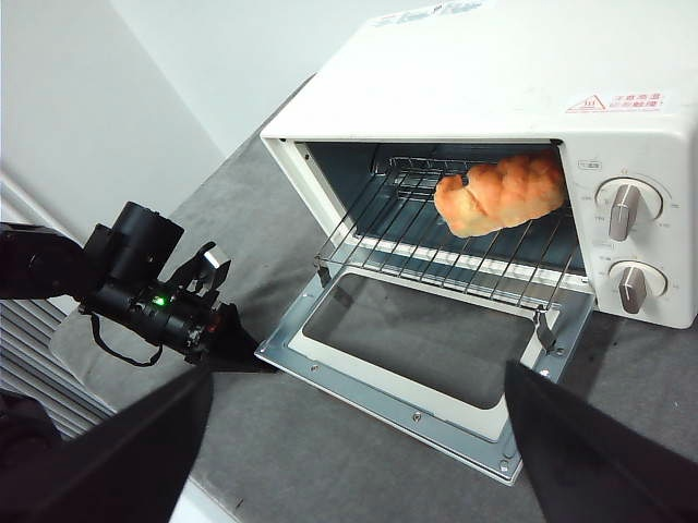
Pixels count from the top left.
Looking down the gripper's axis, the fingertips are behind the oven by 0.344 meters.
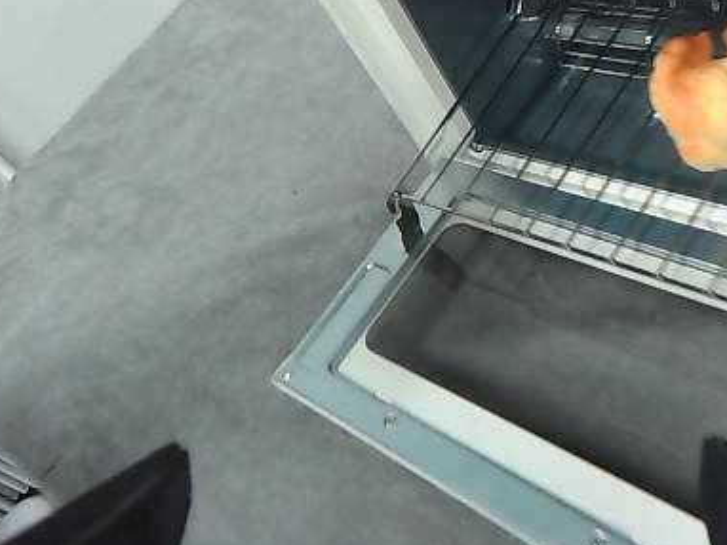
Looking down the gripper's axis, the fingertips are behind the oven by 0.310 meters.
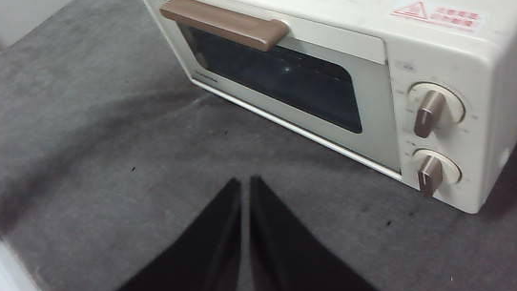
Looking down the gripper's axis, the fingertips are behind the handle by 0.225 meters.
